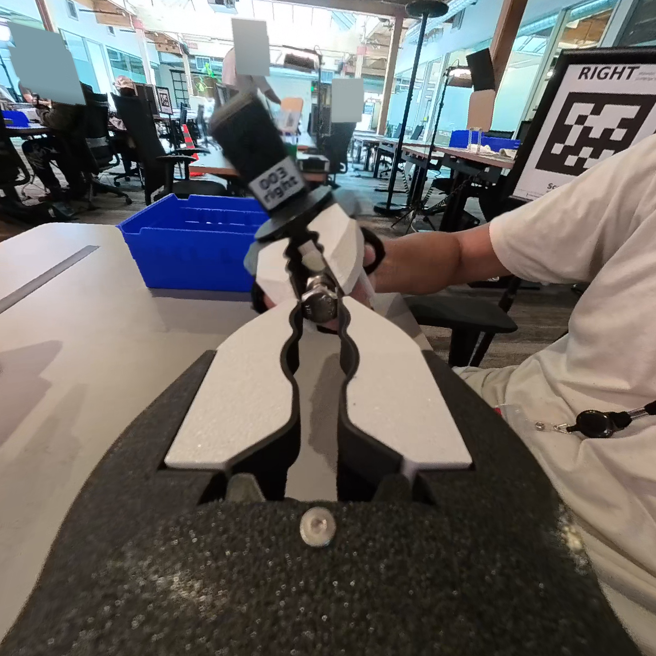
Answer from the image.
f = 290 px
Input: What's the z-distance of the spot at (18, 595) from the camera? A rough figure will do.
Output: 17 cm
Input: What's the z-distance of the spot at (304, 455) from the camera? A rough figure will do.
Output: 26 cm
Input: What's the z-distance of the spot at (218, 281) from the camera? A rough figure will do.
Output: 46 cm
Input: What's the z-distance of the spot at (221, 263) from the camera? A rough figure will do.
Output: 44 cm
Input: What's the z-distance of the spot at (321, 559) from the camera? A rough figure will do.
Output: 5 cm
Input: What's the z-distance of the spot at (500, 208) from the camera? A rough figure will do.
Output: 237 cm
